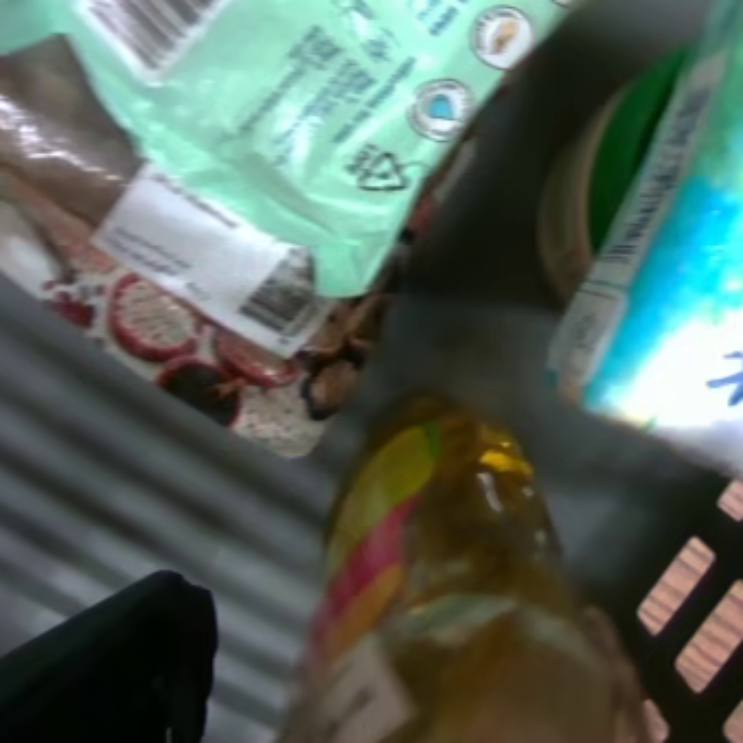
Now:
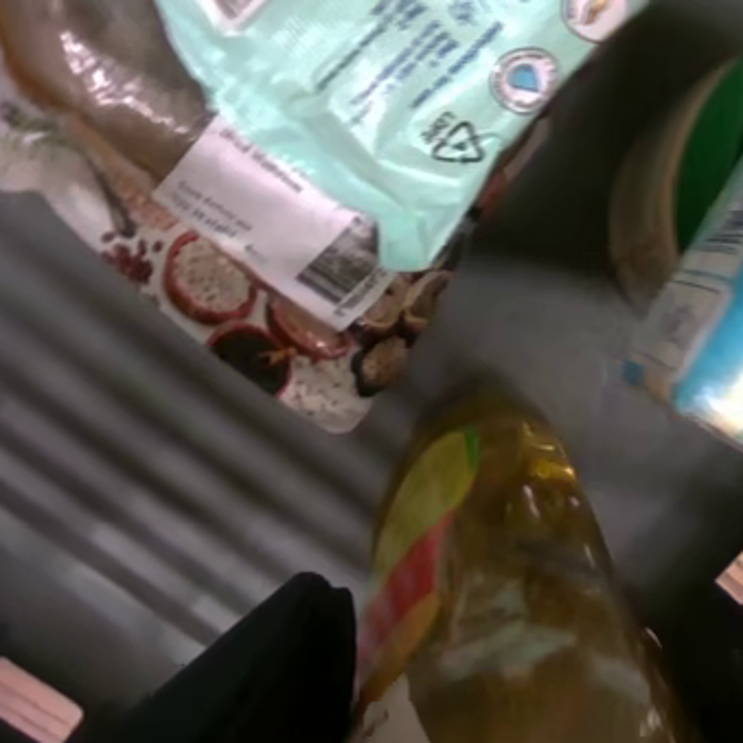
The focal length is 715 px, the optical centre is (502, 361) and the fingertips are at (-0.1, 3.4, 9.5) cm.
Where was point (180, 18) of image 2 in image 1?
[104, 72]
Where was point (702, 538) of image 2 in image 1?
[652, 526]
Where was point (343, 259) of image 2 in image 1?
[282, 290]
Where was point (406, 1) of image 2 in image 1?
[321, 43]
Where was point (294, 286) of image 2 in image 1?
[238, 318]
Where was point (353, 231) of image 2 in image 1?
[290, 262]
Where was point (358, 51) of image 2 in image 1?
[278, 93]
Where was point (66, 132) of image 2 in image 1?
[0, 187]
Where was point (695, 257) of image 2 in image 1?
[599, 268]
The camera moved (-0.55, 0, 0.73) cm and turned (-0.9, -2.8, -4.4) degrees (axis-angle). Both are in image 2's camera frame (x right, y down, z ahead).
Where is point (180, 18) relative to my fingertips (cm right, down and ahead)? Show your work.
Same point in image 1: (104, 72)
Lens distortion: small
Without the rotation = (104, 72) rotated by (0.9, 2.8, 4.4) degrees = (169, 38)
Disparity in y = 38 - 18 = 20 px
Pixels from centre = 38 - 361 = -323 px
Depth = (focal length · move down - pixels from centre · move ahead) / disparity = (715 · 0 - (-323) · 0.73) / 20 = (0 - (-235.79)) / 20 = 235.79 / 20 = 11.8 cm
Right of the camera = (x - centre x) · depth / focal length = (180 - 502) · 11.8 / 715 = -5.3 cm
Down from the camera = (y - centre y) · depth / focal length = (18 - 361) · 11.8 / 715 = -5.7 cm
From the fingertips = (right, down, depth) - fingertips = (-5.3, -5.7, 11.8) - (-0.1, 3.4, 9.5) = (-5.2, -9.1, 2.3) cm
Between the fingers? no
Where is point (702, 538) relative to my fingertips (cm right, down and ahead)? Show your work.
Same point in image 1: (652, 526)
Lens distortion: small
Without the rotation = (652, 526) rotated by (0.9, 2.8, 4.4) degrees = (675, 528)
Disparity in x = 675 - 702 = -27 px
Pixels from centre = 675 - 502 = 173 px
Depth = (focal length · move right - pixels from centre · move ahead) / disparity = (715 · (-0.55) - 173 · 0.73) / (-27) = (-393.25 - 126.29) / (-27) = -519.54 / (-27) = 19.2 cm
Right of the camera = (x - centre x) · depth / focal length = (702 - 502) · 19.2 / 715 = 5.4 cm
Down from the camera = (y - centre y) · depth / focal length = (538 - 361) · 19.2 / 715 = 4.8 cm
From the fingertips = (right, down, depth) - fingertips = (5.4, 4.8, 19.2) - (-0.1, 3.4, 9.5) = (5.5, 1.4, 9.7) cm
Between the fingers? no
